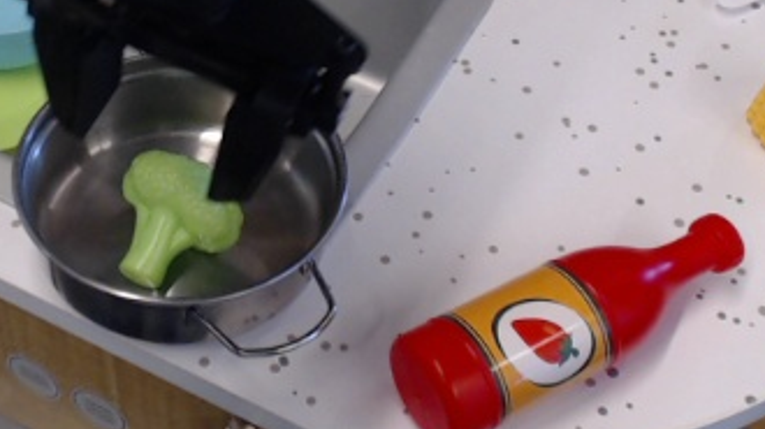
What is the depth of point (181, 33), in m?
0.381
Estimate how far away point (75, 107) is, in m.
0.407
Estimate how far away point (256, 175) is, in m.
0.386
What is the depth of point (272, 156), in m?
0.379
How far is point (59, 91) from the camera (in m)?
0.399
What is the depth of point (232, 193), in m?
0.397
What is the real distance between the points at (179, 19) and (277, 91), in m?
0.032
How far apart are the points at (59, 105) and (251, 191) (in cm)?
6.1
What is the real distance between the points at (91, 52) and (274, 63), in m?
0.060
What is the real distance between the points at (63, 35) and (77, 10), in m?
0.008
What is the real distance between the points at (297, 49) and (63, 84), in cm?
7.5
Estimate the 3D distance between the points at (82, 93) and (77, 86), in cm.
0.7
